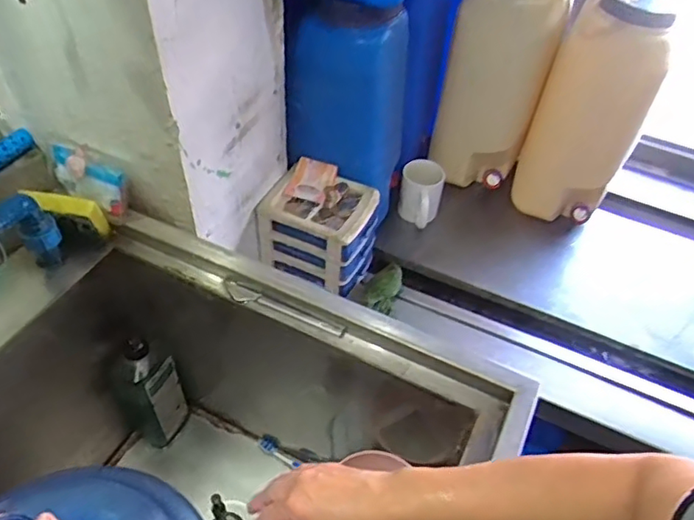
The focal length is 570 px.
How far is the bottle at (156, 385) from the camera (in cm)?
91.4
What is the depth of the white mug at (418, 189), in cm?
110.3
